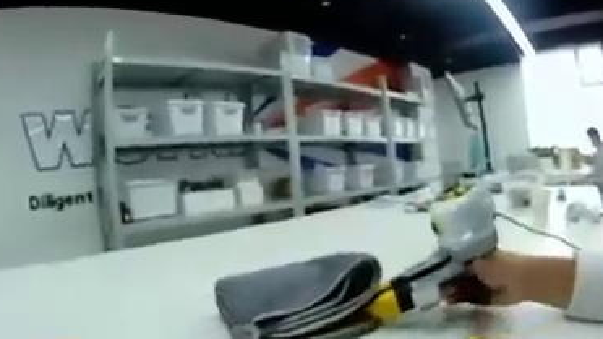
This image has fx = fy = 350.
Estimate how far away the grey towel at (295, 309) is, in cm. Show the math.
True span ≈ 17.0 cm
Endpoints: (227, 324), (375, 292)
Span in the image = √((375 - 227)² + (324 - 292)²) = 151 px
Depth = focal length × true span / span in the image = 350 × 17.0 / 151 = 39.4 cm
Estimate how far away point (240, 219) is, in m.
3.280
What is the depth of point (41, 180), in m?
2.188
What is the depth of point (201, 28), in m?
3.134
